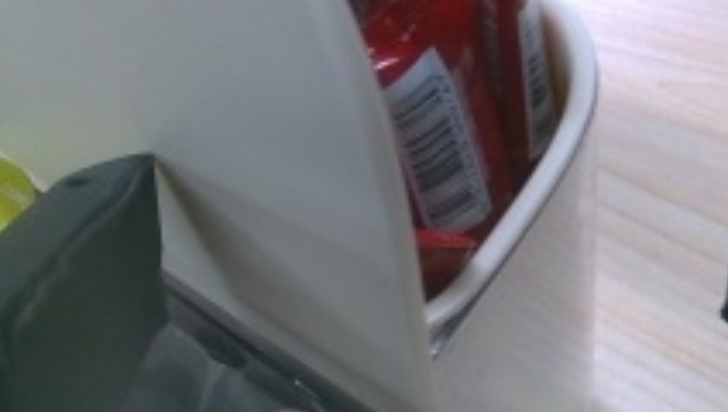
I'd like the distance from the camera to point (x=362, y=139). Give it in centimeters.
It's 6.3 centimetres away.
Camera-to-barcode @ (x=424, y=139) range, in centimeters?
About 11.1 centimetres from the camera.
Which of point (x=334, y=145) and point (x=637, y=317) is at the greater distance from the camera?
Point (x=637, y=317) is deeper.
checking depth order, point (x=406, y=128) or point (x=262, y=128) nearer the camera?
Point (x=262, y=128), by the look of it.
